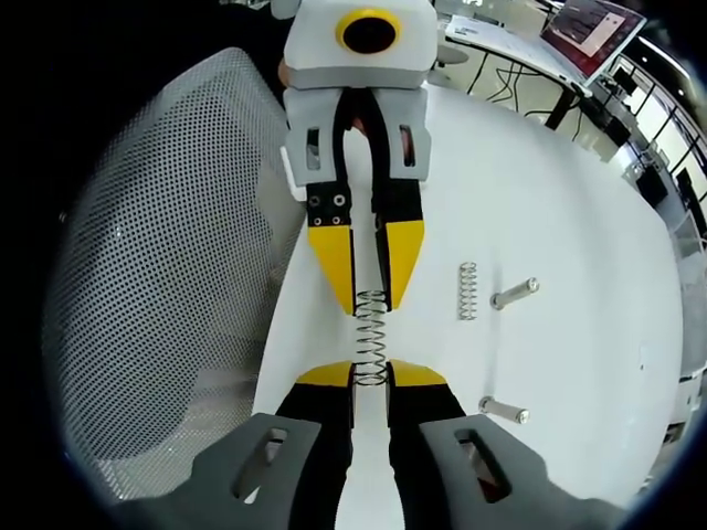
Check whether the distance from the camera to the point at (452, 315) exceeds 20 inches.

No

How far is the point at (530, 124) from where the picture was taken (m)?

0.326 meters

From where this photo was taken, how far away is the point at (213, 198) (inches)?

6.0 inches

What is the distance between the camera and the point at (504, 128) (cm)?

30.6 centimeters

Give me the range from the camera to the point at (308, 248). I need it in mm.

215 millimeters

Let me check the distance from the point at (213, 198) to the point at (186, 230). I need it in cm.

3.5 centimeters

